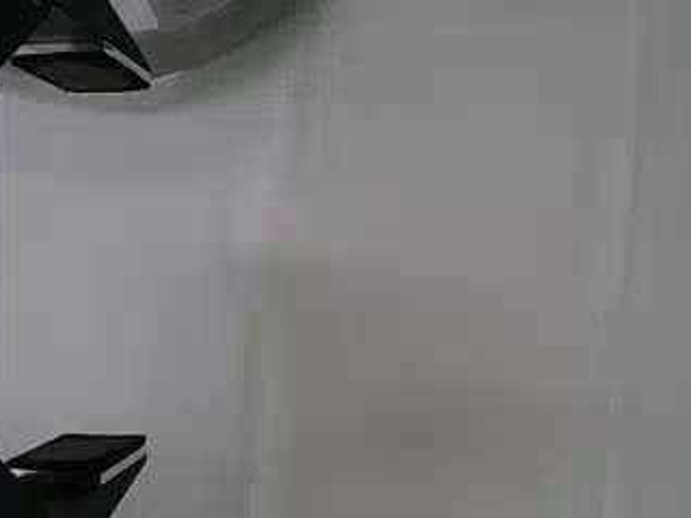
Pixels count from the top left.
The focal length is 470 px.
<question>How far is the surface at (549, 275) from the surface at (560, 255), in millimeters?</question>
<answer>19mm</answer>
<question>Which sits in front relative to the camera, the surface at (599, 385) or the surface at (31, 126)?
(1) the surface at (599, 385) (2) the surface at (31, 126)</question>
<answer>(2) the surface at (31, 126)</answer>
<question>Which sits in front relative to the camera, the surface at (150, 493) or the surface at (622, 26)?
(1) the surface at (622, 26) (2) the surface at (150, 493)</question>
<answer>(2) the surface at (150, 493)</answer>
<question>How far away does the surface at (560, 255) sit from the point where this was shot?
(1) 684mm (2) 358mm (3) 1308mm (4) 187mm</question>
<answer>(2) 358mm</answer>
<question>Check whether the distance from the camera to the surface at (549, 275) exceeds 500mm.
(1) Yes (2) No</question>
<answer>(2) No</answer>
